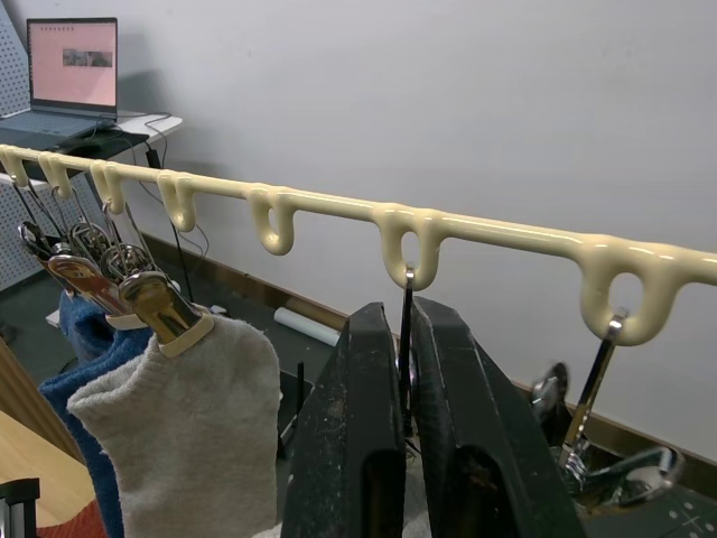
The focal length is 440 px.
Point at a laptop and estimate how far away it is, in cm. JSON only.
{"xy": [71, 50], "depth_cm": 102.4}
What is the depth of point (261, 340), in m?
0.20
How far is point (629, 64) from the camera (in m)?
0.61
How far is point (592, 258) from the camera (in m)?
0.08
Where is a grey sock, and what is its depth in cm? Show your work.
Location: (183, 425)
Opposite edges: (85, 427), (276, 427)
Span in the image = 276 − 85 = 191 px
Real span ≈ 8.1 cm
Depth = focal length × real span / span in the image = 440 × 8.1 / 191 = 18.7 cm
